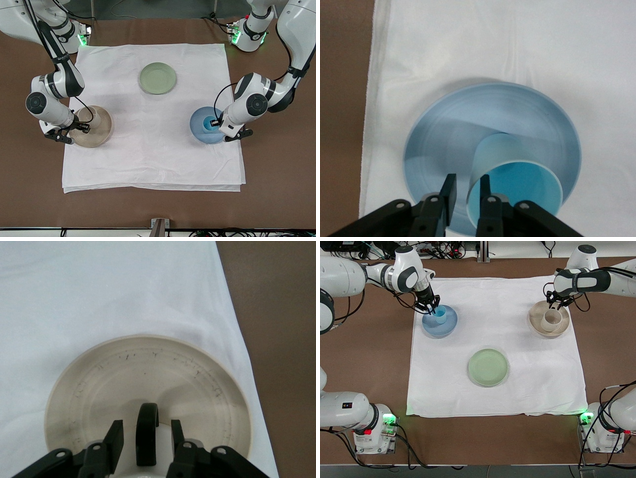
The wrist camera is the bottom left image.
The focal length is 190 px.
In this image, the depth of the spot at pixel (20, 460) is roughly 254 millimeters.
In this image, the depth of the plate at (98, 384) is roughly 222 millimeters.
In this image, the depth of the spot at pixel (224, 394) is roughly 217 millimeters.
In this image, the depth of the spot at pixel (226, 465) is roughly 96 millimeters.
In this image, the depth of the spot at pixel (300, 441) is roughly 235 millimeters.
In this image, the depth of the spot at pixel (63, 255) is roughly 203 millimeters.
